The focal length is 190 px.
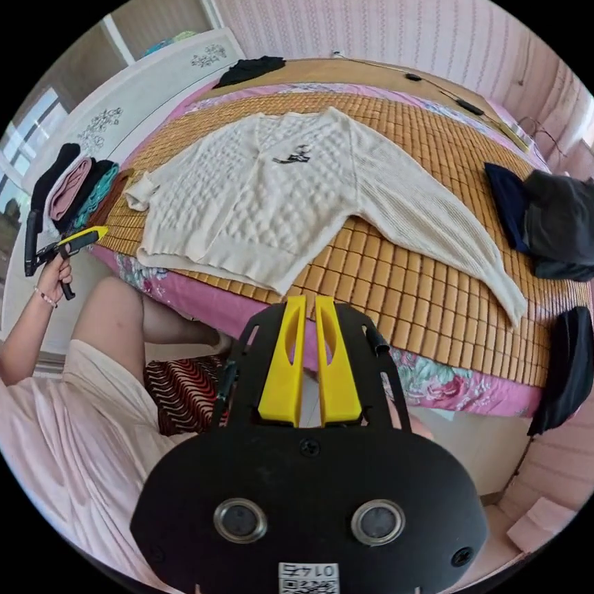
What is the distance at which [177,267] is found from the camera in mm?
370

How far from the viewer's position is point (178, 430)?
293 mm

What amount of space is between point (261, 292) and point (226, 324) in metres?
0.094

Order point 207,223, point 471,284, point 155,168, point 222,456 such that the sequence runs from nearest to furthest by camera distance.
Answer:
point 222,456 → point 471,284 → point 207,223 → point 155,168

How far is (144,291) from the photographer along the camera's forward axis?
1.449ft

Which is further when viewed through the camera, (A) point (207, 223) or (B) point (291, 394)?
(A) point (207, 223)

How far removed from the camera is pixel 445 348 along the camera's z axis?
25.1 centimetres

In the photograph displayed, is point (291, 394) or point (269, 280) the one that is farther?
point (269, 280)

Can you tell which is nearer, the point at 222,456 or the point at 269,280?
the point at 222,456

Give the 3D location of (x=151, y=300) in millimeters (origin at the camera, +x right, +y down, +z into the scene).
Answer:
(-430, 9, 482)

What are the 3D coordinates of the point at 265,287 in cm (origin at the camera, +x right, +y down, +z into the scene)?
(-5.4, -1.5, 32.2)

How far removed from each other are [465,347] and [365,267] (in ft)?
0.742

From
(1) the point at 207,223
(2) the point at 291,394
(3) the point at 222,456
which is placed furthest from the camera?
(1) the point at 207,223

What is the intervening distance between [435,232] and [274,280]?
316mm

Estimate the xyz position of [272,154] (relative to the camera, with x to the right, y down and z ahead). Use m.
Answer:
(-0.068, -0.367, 0.419)

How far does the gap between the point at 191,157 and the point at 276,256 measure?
1.683 ft

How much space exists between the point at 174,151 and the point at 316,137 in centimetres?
59.0

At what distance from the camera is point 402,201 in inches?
12.43

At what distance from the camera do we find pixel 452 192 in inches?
12.52

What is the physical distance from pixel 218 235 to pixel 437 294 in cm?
42.4

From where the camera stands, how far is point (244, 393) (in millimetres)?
65

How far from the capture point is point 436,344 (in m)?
0.256

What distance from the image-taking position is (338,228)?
1.038 ft
